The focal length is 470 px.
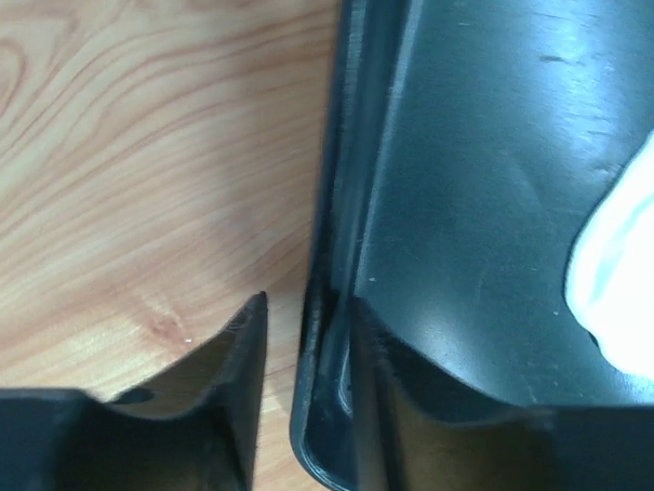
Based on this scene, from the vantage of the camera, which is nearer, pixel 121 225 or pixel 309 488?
pixel 121 225

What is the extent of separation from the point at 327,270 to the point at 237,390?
2.84 inches

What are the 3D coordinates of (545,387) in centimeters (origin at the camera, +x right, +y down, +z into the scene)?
(7.9, 5.1, 16.9)

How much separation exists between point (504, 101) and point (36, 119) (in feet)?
0.42

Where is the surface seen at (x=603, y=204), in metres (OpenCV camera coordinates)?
(0.078, -0.011, 0.133)

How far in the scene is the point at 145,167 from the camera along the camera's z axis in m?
0.14

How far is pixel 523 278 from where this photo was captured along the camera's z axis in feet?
0.48

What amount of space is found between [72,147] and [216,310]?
6.9 centimetres

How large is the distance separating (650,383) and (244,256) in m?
0.15

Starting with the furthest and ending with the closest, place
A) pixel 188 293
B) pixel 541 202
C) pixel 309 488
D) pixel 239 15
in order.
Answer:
pixel 309 488 → pixel 188 293 → pixel 541 202 → pixel 239 15

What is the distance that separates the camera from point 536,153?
12.7cm

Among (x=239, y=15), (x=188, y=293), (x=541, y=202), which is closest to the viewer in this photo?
(x=239, y=15)

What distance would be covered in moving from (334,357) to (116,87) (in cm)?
11.0

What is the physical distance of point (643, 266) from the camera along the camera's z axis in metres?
0.14

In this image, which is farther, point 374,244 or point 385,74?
point 374,244

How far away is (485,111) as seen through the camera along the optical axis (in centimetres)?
12.2

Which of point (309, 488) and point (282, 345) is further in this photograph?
point (309, 488)

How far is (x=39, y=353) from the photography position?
179 mm

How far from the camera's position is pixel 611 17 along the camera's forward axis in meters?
0.11

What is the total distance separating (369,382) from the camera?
0.09 metres

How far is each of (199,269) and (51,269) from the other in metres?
0.05

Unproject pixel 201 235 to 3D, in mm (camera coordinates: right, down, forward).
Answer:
(-40, -3, 147)

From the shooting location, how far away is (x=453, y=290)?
0.496ft
